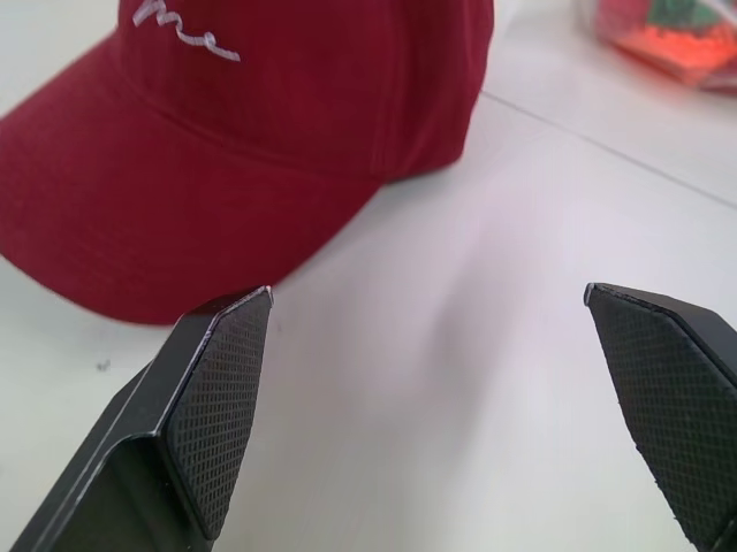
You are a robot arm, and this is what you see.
(1) Quick check: how far is the surface at x=283, y=270 from the surface at x=227, y=401?
Solution: 9.8 centimetres
(2) What depth does the camera see the surface at x=227, y=401 at?
Solution: 7.4 centimetres
(3) camera to the surface at x=219, y=131 longer than camera to the surface at x=458, y=162? True or false?
Solution: False
(4) Give me the depth of the surface at x=348, y=188.
Solution: 18.8 centimetres
(5) the depth at the surface at x=283, y=270?
Solution: 16.9 centimetres
(6) Tell me how far into the scene the surface at x=455, y=367 sits, measured from the camera.
Solution: 16.9 centimetres
(7) How much is the distance from the surface at x=458, y=162 to the surface at x=455, y=367?
Solution: 11.4 centimetres
